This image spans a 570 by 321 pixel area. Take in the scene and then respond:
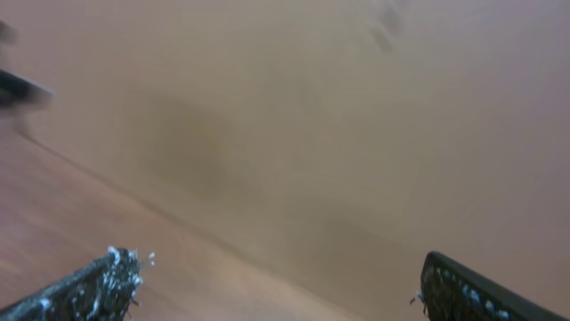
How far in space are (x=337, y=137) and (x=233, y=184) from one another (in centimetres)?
24.0

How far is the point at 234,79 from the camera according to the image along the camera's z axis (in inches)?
18.36

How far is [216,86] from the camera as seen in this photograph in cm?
48.8

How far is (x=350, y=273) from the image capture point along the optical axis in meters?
0.548

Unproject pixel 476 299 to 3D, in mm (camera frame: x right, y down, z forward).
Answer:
(47, 34, 69)

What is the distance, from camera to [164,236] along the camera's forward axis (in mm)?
683

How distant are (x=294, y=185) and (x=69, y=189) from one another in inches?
24.59

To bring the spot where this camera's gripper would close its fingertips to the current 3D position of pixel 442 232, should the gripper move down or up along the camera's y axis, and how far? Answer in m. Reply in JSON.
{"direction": "down", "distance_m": 0.075}

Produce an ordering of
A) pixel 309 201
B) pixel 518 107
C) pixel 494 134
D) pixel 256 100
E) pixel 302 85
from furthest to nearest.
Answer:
1. pixel 309 201
2. pixel 256 100
3. pixel 302 85
4. pixel 494 134
5. pixel 518 107

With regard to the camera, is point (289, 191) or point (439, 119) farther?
point (289, 191)

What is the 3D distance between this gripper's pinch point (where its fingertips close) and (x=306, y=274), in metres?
0.550

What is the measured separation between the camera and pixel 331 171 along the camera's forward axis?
467 millimetres

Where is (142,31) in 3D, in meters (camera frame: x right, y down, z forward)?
(-0.244, -0.222, 0.501)

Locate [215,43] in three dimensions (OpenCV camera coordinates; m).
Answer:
(-0.105, -0.181, 0.451)

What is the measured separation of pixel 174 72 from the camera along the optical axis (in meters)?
0.513

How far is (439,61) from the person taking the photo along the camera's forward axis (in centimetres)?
33.1

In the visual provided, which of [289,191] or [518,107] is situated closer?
[518,107]

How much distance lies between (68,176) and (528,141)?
38.84 inches

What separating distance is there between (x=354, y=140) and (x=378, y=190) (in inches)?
3.50

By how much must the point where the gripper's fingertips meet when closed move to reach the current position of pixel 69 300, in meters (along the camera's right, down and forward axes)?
(-0.047, -0.003, -0.031)

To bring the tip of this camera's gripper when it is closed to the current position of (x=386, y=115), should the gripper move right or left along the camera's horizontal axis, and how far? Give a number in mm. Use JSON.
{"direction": "right", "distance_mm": 141}

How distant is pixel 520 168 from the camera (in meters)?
0.347

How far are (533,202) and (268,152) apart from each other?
375 millimetres

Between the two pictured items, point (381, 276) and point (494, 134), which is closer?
point (494, 134)

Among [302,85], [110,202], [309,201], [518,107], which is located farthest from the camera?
[110,202]

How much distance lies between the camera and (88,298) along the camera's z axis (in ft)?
0.228

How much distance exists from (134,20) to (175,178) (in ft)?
1.055
